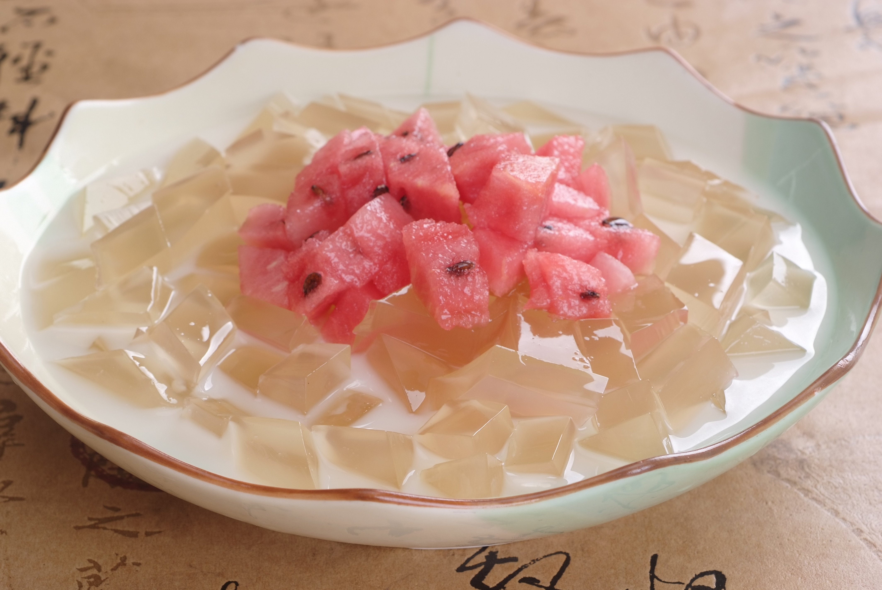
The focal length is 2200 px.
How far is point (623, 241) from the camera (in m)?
0.62
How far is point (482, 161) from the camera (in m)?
0.68
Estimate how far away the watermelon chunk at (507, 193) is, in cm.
65.1
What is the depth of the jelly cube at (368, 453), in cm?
58.9
